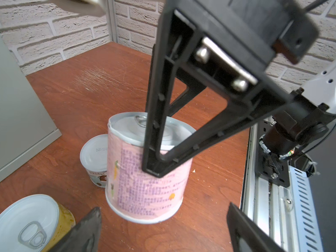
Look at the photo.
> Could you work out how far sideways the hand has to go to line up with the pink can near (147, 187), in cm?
Should be 1 cm left.
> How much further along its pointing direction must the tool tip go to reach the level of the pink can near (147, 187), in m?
The pink can near (147, 187): 0.01 m.
